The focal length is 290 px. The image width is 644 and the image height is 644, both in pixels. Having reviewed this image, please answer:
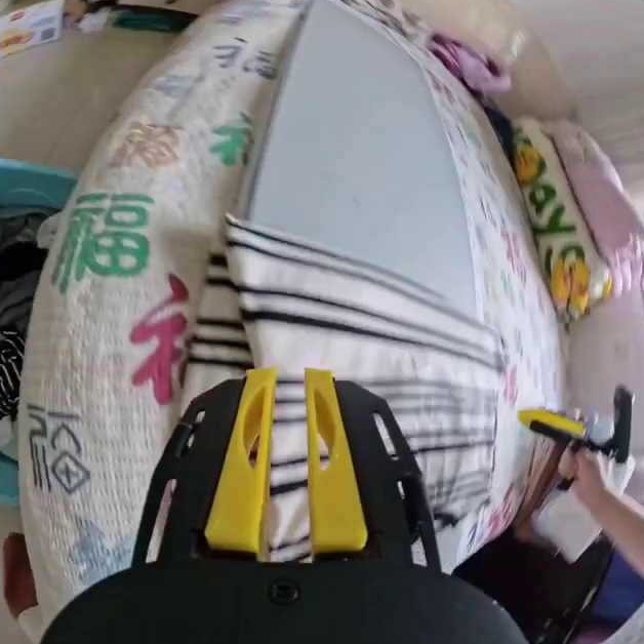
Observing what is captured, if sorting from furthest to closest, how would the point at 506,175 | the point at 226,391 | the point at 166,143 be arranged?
the point at 506,175
the point at 166,143
the point at 226,391

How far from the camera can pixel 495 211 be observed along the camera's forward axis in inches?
25.48

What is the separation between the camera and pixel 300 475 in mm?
199

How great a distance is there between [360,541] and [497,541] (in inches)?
31.48

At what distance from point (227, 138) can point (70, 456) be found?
305mm

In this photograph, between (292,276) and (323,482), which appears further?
(292,276)

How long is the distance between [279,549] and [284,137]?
377 mm

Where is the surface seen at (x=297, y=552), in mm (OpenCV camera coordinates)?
(-15, 180, 180)

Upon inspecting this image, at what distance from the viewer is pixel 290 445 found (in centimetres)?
20.0

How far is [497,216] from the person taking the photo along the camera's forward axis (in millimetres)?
650

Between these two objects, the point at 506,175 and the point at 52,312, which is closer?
the point at 52,312

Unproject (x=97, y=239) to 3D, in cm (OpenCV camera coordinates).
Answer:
(-16.4, -6.9, 17.2)

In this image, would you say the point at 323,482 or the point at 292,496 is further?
the point at 292,496

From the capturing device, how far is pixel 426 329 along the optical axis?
1.085 ft

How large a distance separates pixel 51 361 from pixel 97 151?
198 millimetres

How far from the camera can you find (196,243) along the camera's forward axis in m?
0.21

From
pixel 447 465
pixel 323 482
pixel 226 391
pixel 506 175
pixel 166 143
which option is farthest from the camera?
pixel 506 175

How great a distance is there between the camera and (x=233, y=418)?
8.8 cm

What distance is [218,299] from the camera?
21.0cm

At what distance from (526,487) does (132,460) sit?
814 mm

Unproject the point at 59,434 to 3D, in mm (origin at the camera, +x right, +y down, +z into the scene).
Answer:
(-172, 68, 129)

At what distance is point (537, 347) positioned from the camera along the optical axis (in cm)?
67.8

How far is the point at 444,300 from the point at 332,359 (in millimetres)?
209
